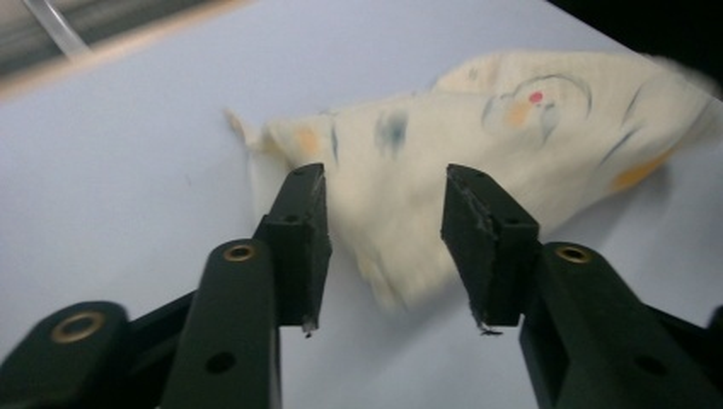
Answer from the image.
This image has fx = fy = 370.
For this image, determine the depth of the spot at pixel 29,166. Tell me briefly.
Approximately 21.4 cm.
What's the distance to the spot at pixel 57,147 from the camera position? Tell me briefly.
About 22.2 cm.
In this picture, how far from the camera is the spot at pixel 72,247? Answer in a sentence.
The depth is 19.1 cm.
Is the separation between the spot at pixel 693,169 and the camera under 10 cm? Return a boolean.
false
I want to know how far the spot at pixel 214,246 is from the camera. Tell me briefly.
Roughly 19.9 cm.
